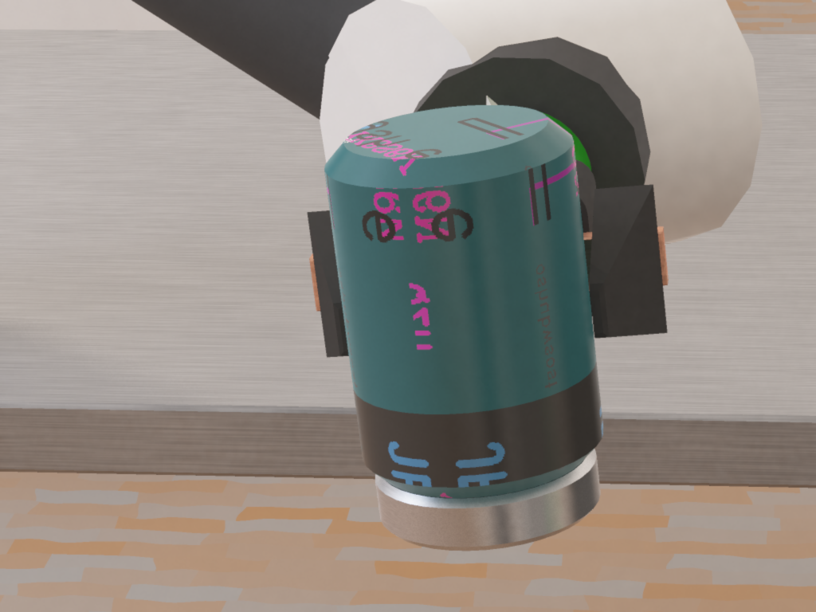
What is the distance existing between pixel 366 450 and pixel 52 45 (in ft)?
3.135

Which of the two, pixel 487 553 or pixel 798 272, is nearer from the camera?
pixel 798 272

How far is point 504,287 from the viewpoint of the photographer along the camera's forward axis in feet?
2.292

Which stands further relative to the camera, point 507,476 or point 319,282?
point 319,282

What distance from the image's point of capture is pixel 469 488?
71.4cm

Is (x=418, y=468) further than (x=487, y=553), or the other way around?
(x=487, y=553)

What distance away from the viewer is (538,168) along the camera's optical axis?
0.697 metres

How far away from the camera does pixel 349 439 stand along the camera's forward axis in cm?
106.7

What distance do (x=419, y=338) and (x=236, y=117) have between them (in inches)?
31.19

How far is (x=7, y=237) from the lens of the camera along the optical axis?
4.201 feet

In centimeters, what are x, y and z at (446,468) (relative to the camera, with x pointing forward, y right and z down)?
(71.3, 1.0, 4.2)

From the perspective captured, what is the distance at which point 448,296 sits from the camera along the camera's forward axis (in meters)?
0.698

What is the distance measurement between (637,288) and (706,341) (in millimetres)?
383

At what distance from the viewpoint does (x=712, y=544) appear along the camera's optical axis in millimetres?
2617

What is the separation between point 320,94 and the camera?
948 millimetres

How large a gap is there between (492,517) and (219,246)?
0.562 meters

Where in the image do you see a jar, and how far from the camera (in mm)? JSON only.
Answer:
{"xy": [468, 323], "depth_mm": 700}

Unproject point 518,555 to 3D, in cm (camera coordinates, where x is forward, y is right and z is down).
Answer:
(259.9, 10.5, 23.8)
